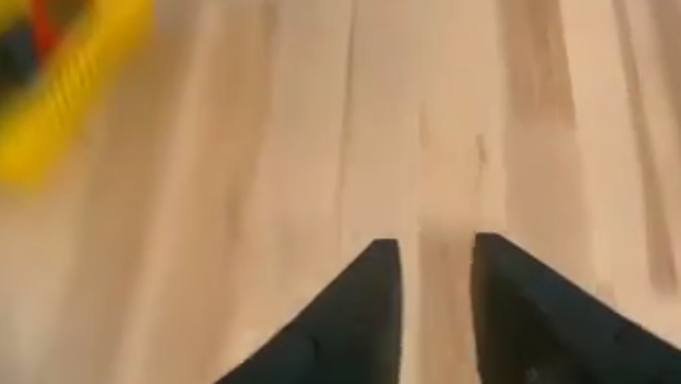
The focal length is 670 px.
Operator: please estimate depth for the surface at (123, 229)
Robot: 34.6 centimetres.
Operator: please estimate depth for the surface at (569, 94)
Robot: 39.1 centimetres.
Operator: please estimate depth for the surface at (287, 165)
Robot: 36.4 centimetres.
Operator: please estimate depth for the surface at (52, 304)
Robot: 32.8 centimetres.
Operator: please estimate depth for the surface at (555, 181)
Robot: 36.4 centimetres.
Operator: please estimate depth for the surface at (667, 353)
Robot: 6.6 centimetres.
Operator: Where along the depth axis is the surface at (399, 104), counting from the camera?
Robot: 38.4 centimetres.
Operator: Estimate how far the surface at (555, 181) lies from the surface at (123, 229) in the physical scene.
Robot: 22.9 centimetres.
